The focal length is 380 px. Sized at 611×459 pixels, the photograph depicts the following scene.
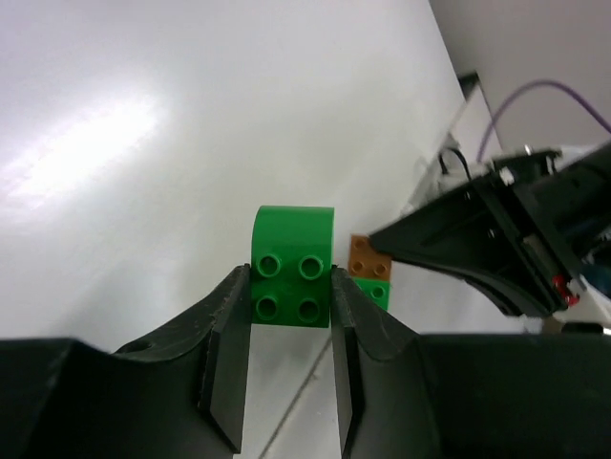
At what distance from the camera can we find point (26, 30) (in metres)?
0.233

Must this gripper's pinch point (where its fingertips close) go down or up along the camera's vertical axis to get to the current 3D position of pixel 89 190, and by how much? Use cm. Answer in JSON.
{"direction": "up", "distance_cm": 4.5}

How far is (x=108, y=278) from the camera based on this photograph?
10.03 inches

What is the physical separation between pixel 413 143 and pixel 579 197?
13.50 inches

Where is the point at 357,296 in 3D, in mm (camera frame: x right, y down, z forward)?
(14, 20, 109)

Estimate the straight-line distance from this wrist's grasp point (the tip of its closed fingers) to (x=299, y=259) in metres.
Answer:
0.009

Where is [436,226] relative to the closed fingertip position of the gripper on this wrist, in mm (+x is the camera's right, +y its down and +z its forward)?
(95, -21, 109)

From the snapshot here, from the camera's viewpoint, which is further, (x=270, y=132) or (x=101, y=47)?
(x=270, y=132)

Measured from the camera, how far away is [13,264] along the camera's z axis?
8.64 inches

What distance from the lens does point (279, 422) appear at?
13.61 inches

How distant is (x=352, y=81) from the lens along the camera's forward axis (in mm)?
472

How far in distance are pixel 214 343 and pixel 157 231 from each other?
220 millimetres

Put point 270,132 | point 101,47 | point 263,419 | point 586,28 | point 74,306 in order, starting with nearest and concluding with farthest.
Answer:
1. point 74,306
2. point 101,47
3. point 263,419
4. point 270,132
5. point 586,28

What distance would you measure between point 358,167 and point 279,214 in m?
0.329

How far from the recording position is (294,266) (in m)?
0.145

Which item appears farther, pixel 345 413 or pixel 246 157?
pixel 246 157

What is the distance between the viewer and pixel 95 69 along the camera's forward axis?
260 mm

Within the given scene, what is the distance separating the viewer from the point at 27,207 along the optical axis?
8.90 inches

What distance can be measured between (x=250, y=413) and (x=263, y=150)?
0.785 ft

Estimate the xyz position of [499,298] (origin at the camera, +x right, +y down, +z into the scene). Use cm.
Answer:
(13.6, 4.9, 26.6)

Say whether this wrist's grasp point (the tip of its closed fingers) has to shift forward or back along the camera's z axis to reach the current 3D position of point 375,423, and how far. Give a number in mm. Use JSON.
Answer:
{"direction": "back", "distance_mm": 86}

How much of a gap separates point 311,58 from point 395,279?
11.49 inches

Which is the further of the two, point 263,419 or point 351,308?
point 263,419

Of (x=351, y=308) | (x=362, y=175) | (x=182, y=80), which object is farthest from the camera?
(x=362, y=175)

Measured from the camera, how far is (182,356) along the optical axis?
65 millimetres

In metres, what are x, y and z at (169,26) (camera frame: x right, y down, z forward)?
(-0.114, -0.165, 0.301)
